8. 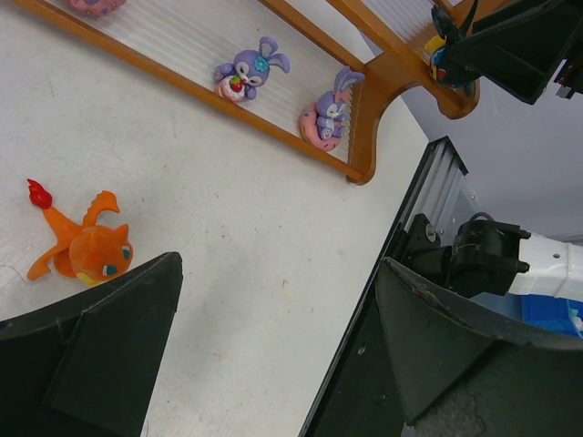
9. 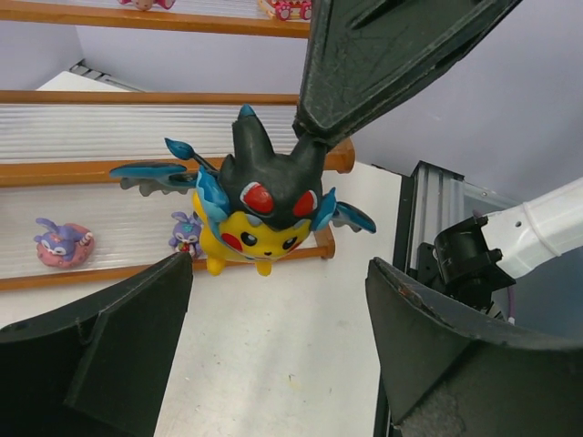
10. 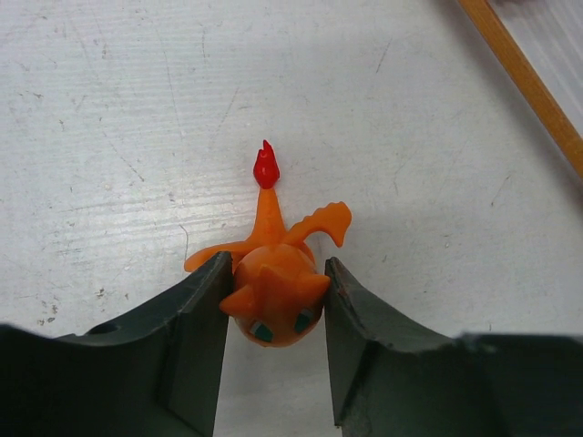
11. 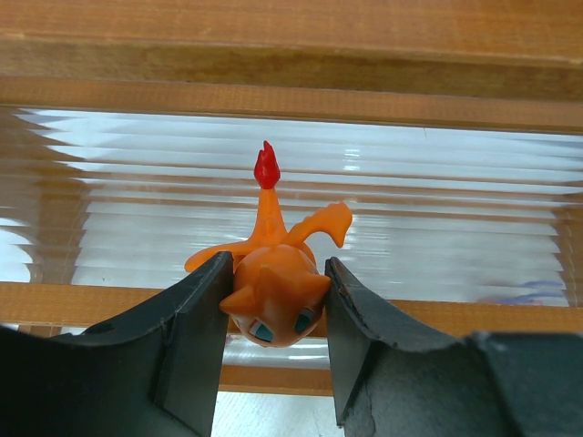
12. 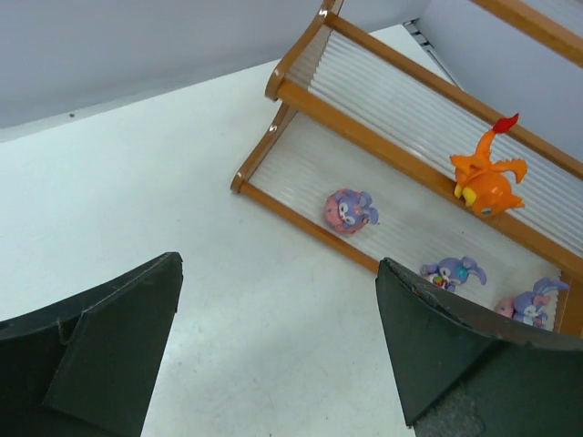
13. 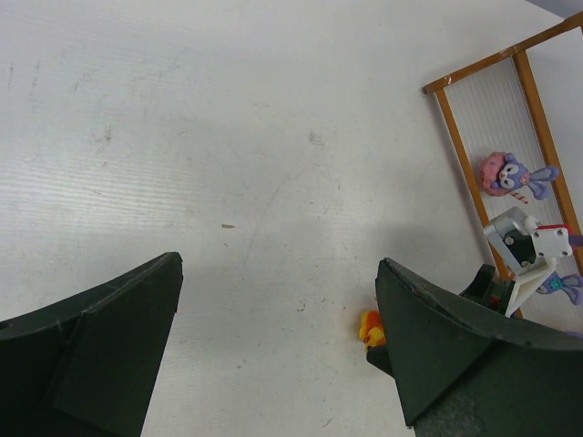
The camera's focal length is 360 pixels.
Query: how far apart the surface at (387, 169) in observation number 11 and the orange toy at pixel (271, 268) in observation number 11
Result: Around 26.4 centimetres.
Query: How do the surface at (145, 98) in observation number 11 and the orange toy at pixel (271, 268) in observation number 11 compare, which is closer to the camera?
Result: The closer one is the orange toy at pixel (271, 268) in observation number 11.
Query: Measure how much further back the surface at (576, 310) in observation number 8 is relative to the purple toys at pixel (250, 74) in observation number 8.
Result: About 34.9 centimetres.
